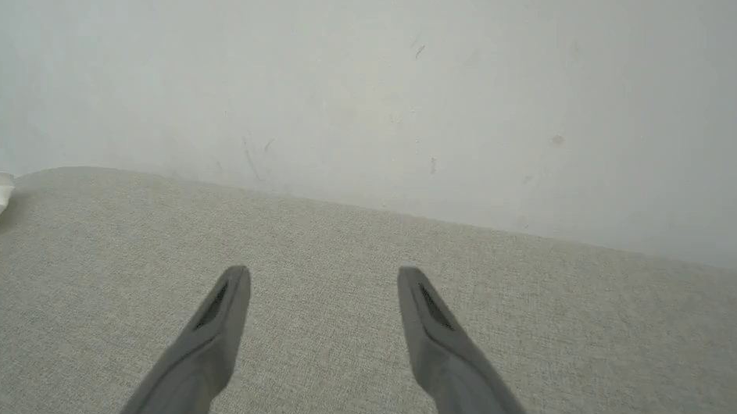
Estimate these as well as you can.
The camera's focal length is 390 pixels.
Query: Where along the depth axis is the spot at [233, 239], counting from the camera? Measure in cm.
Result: I'd estimate 30.8 cm.
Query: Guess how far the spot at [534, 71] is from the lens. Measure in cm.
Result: Somewhere near 39.8 cm.
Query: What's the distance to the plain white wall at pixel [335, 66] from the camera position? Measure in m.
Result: 0.452 m from the camera.
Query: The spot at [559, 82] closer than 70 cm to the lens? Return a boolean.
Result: true
